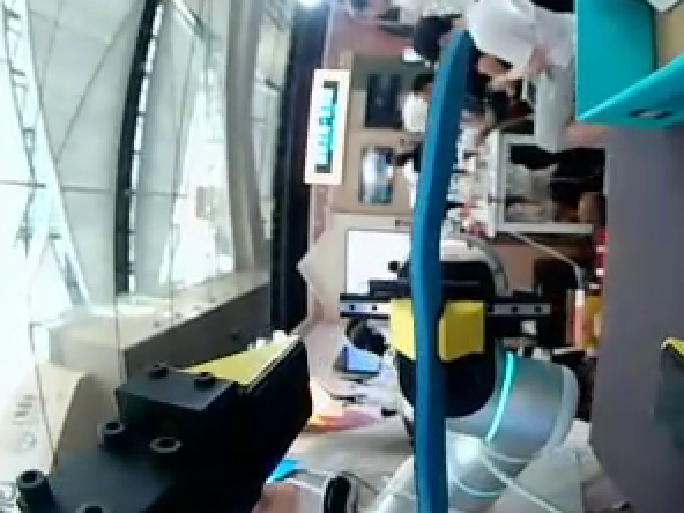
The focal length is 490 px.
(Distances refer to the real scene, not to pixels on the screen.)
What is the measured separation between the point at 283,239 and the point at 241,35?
9.290 feet

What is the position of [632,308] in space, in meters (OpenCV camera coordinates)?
(0.482, 0.105, 0.722)

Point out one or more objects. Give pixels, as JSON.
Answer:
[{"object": "insole", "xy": [433, 204]}]

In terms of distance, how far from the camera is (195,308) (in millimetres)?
6080

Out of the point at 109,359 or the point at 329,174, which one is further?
the point at 329,174

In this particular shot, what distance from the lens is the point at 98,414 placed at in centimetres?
471.6

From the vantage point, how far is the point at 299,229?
23.241 feet

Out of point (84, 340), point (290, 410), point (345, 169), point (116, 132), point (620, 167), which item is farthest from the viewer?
point (345, 169)

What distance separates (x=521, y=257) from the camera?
2619 mm

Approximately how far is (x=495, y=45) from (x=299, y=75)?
4.83m

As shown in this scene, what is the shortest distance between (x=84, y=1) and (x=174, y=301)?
12.160 ft

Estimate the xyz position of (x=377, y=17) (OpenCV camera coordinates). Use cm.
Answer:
(34.5, -303.3, 571.1)

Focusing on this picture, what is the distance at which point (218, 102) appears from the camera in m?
6.01

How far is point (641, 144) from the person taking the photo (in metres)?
0.67

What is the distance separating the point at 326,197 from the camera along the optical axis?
687.6 centimetres

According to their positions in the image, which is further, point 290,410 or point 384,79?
point 384,79

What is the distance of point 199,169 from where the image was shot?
6.15m

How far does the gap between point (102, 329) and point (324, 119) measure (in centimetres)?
397.7
